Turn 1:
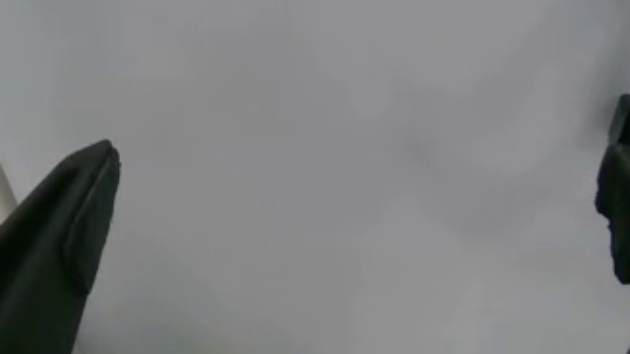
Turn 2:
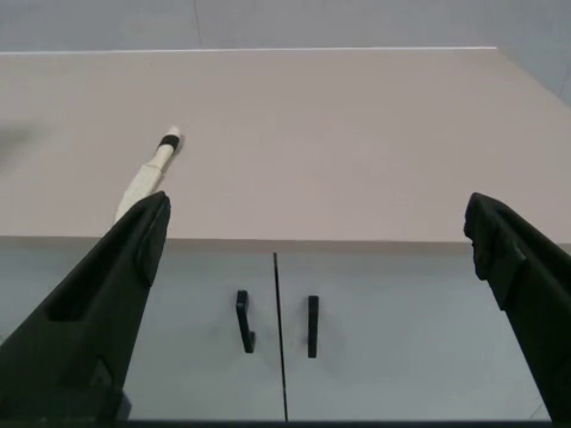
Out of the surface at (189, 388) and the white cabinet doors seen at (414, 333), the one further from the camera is the surface at (189, 388).
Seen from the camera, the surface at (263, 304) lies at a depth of 442 millimetres.
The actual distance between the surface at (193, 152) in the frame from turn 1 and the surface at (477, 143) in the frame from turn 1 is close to 146 millimetres.
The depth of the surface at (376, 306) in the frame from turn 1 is 355 millimetres.
